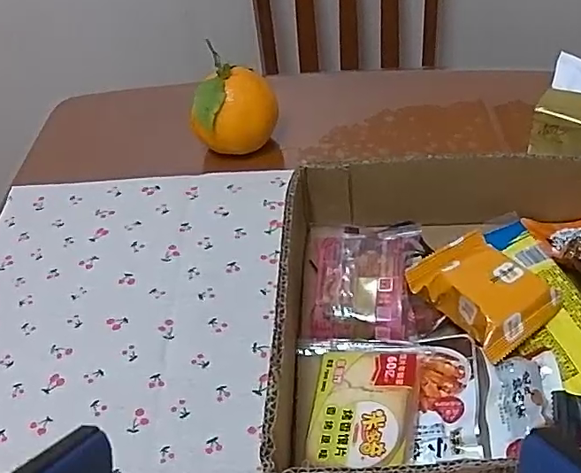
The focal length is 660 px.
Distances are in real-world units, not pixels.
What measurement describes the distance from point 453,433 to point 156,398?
0.19 m

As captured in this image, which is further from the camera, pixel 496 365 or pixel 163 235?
pixel 163 235

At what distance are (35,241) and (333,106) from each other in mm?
324

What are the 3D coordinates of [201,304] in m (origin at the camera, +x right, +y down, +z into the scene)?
(-0.066, 0.049, 0.480)

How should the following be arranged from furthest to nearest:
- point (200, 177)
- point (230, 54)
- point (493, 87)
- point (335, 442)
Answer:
1. point (230, 54)
2. point (493, 87)
3. point (200, 177)
4. point (335, 442)

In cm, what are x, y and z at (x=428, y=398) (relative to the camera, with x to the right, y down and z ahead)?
(8.2, 9.5, 37.7)

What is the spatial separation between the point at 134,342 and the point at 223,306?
7.0cm

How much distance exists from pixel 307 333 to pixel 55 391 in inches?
7.14

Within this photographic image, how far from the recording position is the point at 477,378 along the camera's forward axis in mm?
375

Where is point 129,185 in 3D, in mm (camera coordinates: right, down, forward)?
(-149, -48, 598)

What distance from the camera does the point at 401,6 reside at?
1.26 meters

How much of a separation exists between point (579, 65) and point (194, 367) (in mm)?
457

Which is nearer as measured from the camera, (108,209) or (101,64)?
(108,209)

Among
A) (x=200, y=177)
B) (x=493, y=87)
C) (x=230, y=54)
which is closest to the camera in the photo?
(x=200, y=177)

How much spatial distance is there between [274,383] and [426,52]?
3.529ft

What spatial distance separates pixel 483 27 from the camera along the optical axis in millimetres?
1339

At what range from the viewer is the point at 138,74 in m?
1.46

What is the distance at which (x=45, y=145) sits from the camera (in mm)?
669

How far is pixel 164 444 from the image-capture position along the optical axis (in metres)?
0.39

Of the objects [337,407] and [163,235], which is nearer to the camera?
[337,407]

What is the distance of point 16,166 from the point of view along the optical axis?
163.7 cm

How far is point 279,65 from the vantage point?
134.8 centimetres

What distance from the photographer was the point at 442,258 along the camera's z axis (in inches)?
16.54
